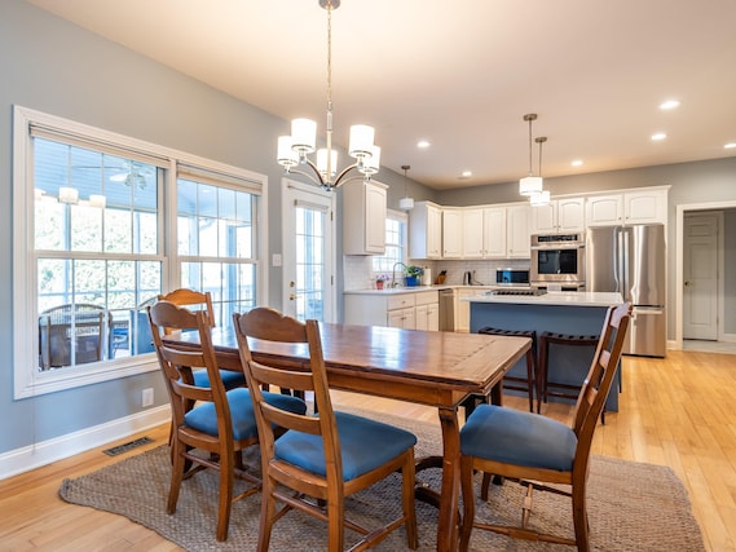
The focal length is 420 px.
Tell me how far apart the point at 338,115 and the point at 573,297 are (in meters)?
2.74

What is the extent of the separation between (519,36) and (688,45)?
1.19m

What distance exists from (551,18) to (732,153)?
180 inches

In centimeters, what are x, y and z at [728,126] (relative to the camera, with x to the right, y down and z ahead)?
(373, -155, 438)

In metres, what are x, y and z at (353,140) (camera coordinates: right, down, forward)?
(-0.08, -0.75, 2.30)

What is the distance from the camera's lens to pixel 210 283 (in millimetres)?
3479

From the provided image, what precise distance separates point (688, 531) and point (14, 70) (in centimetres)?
404

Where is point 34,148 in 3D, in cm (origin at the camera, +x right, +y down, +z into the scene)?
(-194, -74, 240)

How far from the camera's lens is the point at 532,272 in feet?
20.6

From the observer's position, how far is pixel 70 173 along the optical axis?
2.61 metres

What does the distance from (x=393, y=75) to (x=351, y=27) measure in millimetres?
697

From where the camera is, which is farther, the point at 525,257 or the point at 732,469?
the point at 525,257

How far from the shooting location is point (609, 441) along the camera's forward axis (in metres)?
2.80

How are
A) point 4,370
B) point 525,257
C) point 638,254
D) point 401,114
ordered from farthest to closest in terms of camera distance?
point 525,257 > point 638,254 > point 401,114 > point 4,370

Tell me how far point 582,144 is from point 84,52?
4.88m

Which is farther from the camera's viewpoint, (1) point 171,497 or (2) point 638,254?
(2) point 638,254

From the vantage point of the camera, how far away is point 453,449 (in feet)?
4.71

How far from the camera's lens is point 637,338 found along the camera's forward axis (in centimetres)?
546

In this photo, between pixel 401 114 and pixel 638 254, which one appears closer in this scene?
pixel 401 114

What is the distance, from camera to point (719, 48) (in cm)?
288

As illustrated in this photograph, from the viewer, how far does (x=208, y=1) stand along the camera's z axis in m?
2.35

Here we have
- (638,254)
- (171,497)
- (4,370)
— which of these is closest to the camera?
(171,497)

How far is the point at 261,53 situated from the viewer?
9.52 feet
